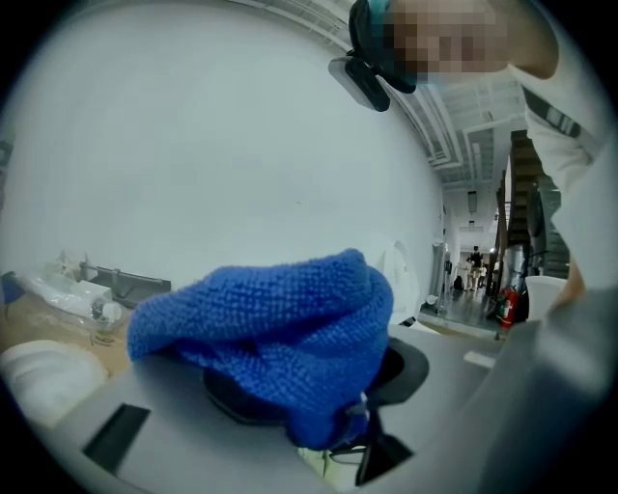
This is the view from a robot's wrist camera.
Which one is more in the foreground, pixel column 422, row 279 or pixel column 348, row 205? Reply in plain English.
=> Pixel column 348, row 205 is nearer the lens.
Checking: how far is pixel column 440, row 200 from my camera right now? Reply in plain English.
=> It's about 2.108 metres away.
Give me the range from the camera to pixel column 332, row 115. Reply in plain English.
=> I'd estimate 0.660 metres.
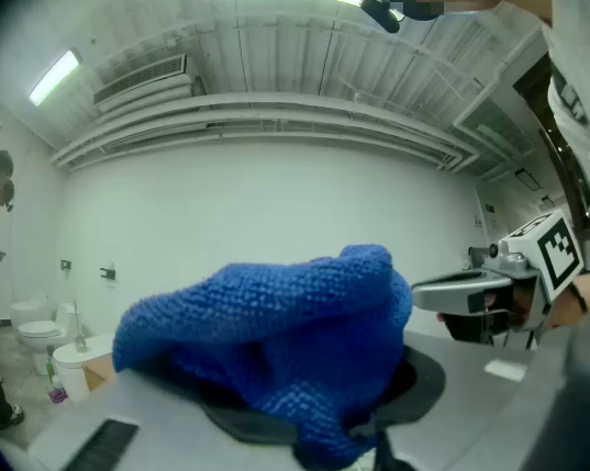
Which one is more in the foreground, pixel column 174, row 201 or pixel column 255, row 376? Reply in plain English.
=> Pixel column 255, row 376 is nearer the lens.
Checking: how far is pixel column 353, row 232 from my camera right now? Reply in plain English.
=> It's about 1.424 metres away.
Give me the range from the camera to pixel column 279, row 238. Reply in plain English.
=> I'd estimate 1.393 metres.
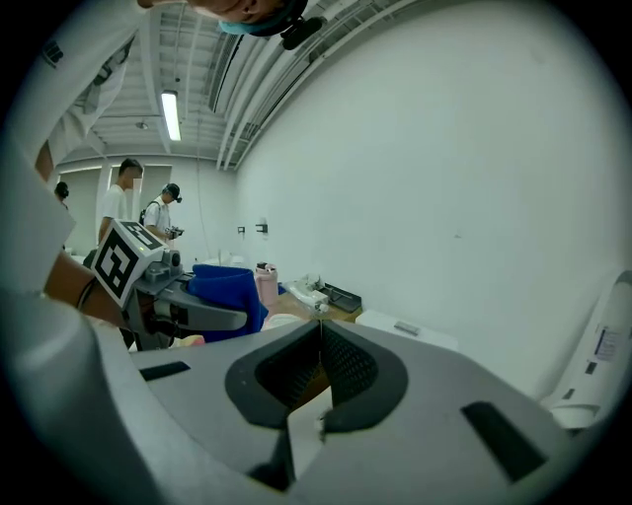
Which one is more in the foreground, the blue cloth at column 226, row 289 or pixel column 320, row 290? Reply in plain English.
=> The blue cloth at column 226, row 289 is nearer the lens.
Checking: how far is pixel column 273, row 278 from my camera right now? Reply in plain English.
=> It's about 0.602 metres away.
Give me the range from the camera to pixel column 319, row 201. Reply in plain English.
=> I'd estimate 0.990 metres.
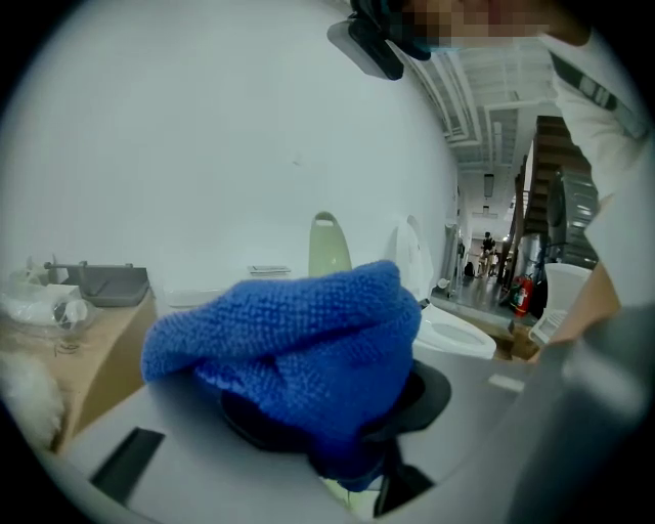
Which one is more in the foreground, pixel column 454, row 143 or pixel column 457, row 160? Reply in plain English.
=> Pixel column 454, row 143 is nearer the lens.
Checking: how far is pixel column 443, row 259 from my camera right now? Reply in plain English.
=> It's about 1.907 metres away.
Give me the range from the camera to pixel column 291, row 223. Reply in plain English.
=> I'd estimate 0.485 metres.
